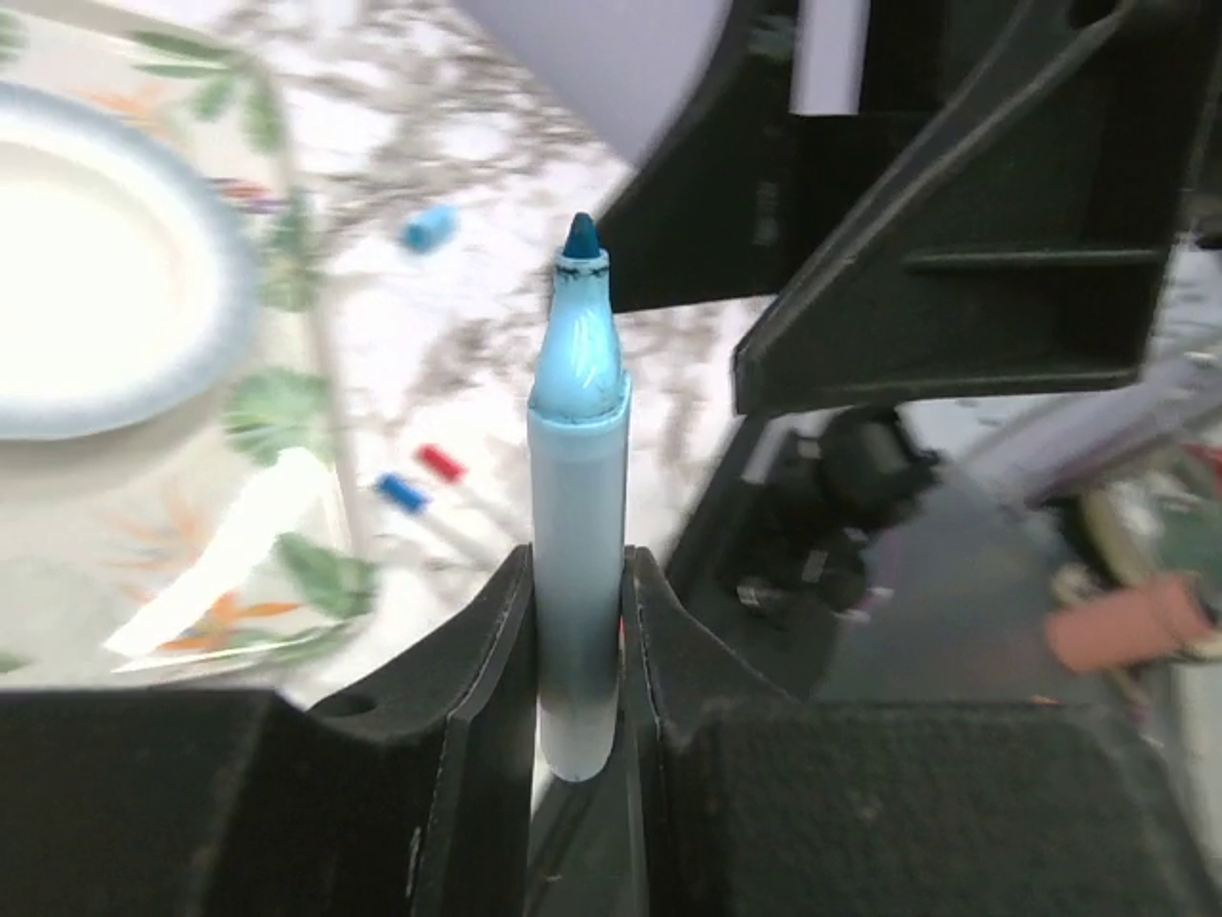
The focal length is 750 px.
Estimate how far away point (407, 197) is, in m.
0.568
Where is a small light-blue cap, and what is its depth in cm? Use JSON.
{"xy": [428, 228], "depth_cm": 53.7}
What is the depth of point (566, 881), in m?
0.397
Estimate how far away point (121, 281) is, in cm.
39.7
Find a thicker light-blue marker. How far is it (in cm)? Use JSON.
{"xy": [575, 516], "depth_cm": 11.4}
